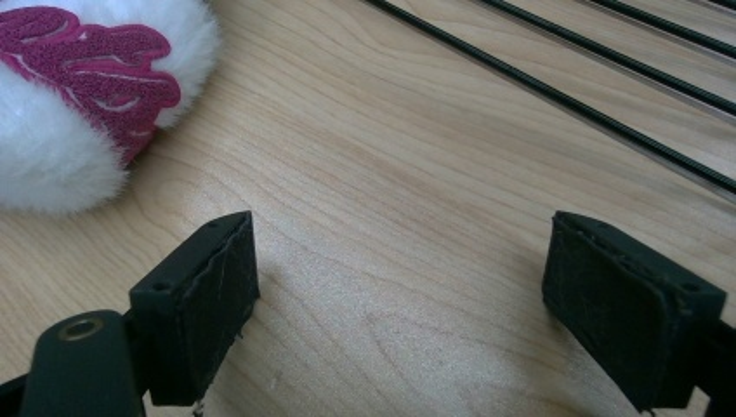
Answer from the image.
**Is the embroidery at (x=82, y=66) nearer than 200 mm to the camera or not? Write 1 for yes and 0 for no.**
1

**Camera distance of the surface at (x=124, y=211)? [mm] Leave out the unit.**
116

**Along the viewing direction, how far away is the surface at (x=247, y=271)? [mm] Leave out the unit.**
85

**Depth of the surface at (x=323, y=263) from the viewer? [mm] Leave out the unit.**
107

**please estimate depth for the surface at (x=103, y=216)
[mm] Leave out the unit.**
116

**What depth would a depth sensor at the camera report for the surface at (x=341, y=105)? [mm] Leave out the unit.**
135

**Say the depth of the surface at (x=608, y=398). [mm] Leave out the unit.**
89

